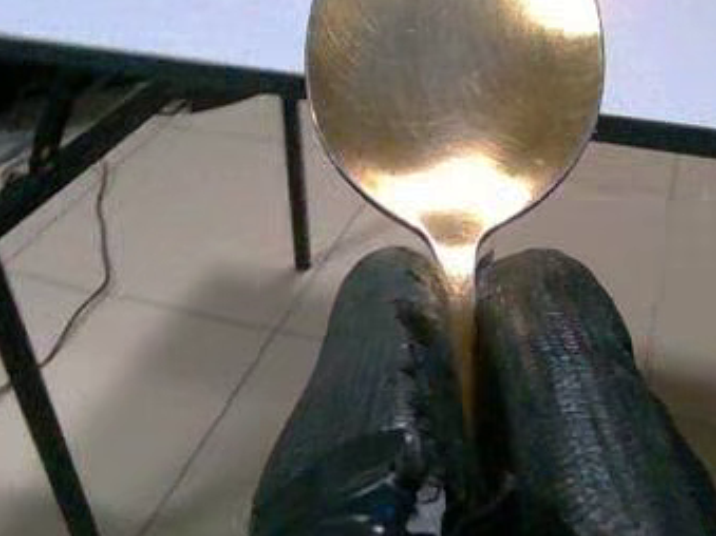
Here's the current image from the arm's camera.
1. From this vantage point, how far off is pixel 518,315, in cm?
Pixel 518,315 sits about 7.9 centimeters away.
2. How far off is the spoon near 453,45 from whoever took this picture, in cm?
Looks like 11.2 centimeters.
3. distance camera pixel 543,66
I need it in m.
Roughly 0.111 meters.
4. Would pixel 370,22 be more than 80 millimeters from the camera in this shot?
yes
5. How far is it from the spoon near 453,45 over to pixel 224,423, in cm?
Looks like 102.6 centimeters.
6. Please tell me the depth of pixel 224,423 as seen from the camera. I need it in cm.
Approximately 109.8 centimeters.
